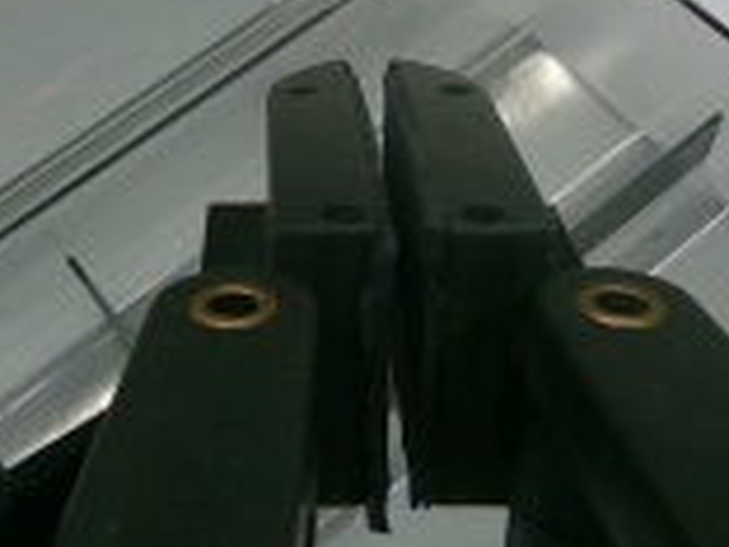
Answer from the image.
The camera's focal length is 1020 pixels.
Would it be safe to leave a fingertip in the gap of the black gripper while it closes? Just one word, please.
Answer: No
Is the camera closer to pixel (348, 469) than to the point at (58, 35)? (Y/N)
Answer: Y
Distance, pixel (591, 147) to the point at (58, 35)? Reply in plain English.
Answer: Best guess: 133 millimetres.
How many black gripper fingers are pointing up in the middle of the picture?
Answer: There are two black gripper fingers.
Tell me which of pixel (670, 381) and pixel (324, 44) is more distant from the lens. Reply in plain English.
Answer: pixel (324, 44)
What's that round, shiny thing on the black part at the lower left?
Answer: It's a brass-coloured ring around a hole.
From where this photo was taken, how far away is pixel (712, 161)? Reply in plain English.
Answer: Roughly 217 millimetres from the viewpoint.
